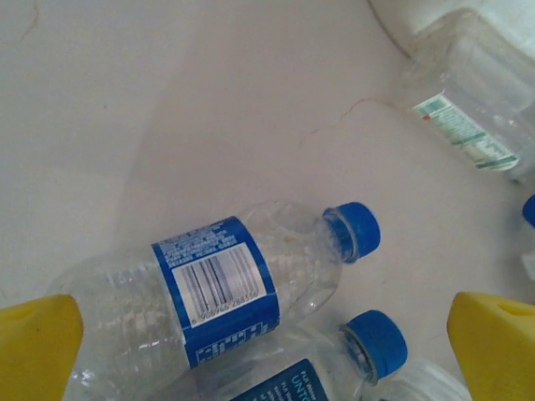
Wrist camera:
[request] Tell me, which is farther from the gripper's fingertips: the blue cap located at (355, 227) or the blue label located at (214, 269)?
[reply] the blue cap
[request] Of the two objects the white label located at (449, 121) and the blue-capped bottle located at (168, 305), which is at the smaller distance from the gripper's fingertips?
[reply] the blue-capped bottle
